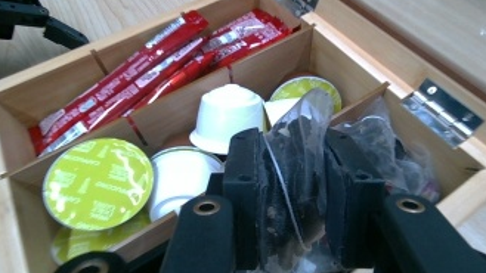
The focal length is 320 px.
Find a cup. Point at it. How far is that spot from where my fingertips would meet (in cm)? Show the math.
Where the fingertips would meet: at (286, 150), depth ≈ 11.2 cm
Cup: at (232, 105), depth ≈ 18.7 cm
Ahead = object depth - fingertip depth = 18.7 - 11.2 = 7.5 cm
Right of the fingertips ≈ -2.5 cm
Down from the fingertips ≈ -2.1 cm
Straight-line distance = √(ahead² + right² + down²) = √(7.5² + (-2.5)² + (-2.1)²) = 8.2 cm
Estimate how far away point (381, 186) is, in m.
0.077
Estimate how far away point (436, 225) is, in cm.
6.5
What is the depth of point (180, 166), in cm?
18.3
